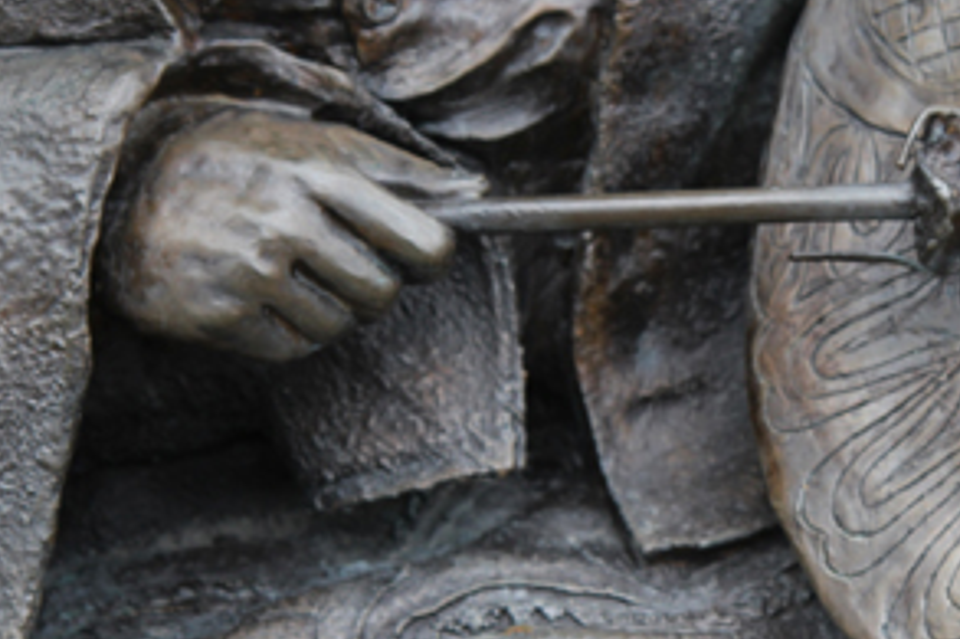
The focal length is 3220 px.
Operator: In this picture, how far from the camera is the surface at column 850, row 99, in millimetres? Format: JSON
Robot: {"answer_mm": 1172}
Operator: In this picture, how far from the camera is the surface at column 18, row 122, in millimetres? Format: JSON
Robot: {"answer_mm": 1082}
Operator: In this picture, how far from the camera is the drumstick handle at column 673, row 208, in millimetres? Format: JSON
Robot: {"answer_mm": 1095}
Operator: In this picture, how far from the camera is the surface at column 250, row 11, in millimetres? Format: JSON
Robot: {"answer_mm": 1161}
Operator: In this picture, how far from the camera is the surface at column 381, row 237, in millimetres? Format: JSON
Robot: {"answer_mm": 1096}
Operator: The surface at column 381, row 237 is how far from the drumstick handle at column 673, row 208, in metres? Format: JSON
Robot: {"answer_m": 0.10}
